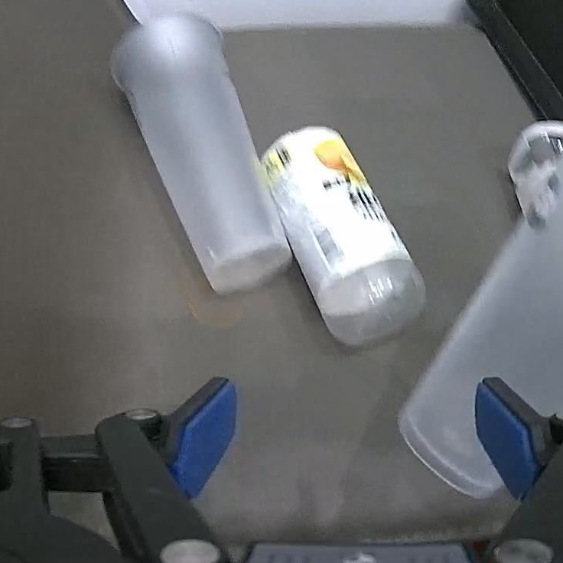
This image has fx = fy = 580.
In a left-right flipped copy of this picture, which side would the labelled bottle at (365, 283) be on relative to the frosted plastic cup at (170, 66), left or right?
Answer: left
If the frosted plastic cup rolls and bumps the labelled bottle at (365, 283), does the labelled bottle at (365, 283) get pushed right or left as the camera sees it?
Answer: right
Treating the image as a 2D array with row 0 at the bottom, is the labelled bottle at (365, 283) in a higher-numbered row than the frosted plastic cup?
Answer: no
